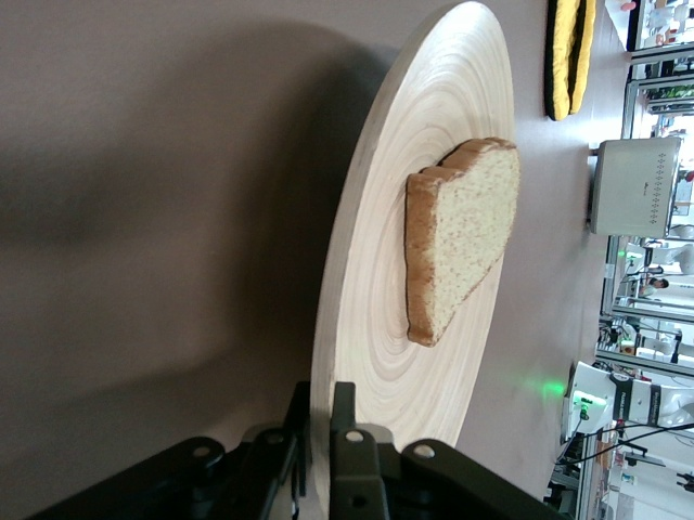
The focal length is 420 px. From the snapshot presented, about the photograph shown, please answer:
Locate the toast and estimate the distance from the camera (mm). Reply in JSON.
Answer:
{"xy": [461, 244], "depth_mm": 269}

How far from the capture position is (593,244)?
1308 mm

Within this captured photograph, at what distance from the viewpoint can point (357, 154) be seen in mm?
145

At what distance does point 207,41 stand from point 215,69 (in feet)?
0.034

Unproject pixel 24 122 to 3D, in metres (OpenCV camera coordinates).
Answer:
(-0.094, -0.041, 0.120)

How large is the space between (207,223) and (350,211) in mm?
68

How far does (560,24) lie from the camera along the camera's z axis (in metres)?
0.567

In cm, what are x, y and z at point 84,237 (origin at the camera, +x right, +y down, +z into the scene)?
(-8.7, -0.9, 13.6)

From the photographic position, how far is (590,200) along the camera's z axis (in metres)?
1.130

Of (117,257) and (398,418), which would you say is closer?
(117,257)

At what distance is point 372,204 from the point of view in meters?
0.188

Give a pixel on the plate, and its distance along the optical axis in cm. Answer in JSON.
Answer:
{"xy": [374, 326], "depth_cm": 22.8}

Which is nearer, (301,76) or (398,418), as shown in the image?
(301,76)

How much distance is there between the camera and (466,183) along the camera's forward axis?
0.251 m

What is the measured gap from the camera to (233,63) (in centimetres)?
17.5

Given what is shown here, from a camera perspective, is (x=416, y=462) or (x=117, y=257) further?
(x=117, y=257)

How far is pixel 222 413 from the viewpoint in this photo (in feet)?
0.624

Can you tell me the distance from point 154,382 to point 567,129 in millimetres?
830

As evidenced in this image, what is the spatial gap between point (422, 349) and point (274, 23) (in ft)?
0.701
